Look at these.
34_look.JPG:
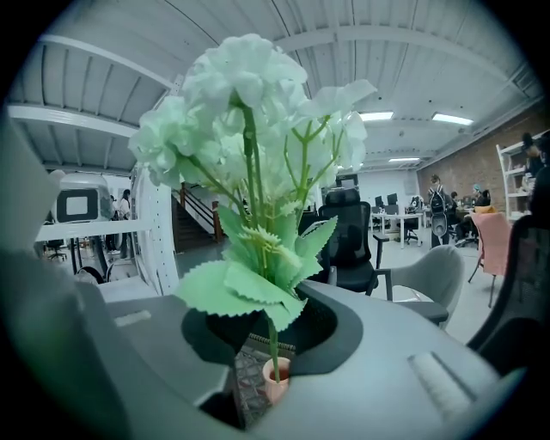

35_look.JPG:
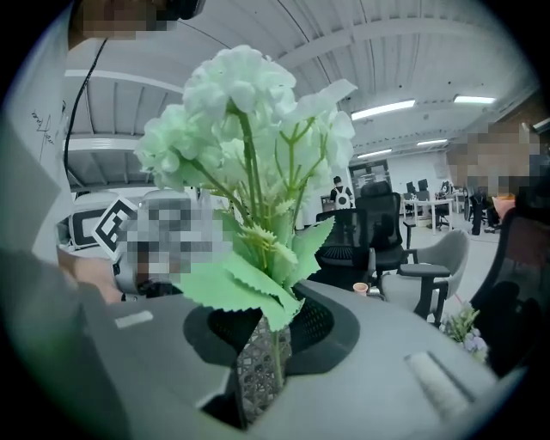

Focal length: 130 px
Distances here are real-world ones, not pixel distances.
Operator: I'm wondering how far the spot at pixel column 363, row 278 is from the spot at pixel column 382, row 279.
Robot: Around 0.149 m, point to point.
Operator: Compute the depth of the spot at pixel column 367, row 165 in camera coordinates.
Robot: 4.060 m from the camera.
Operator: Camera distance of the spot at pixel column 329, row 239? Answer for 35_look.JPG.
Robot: Maybe 1.126 m.
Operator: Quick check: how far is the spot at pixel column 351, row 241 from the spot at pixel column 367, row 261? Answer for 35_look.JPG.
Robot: Estimated: 0.210 m.
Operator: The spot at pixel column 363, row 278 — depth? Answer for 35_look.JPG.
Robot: It's roughly 0.821 m from the lens.
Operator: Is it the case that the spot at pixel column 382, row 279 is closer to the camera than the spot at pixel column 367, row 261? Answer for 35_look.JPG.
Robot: yes
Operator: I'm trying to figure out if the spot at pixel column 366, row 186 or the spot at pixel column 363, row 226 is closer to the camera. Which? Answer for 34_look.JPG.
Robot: The spot at pixel column 363, row 226 is nearer.
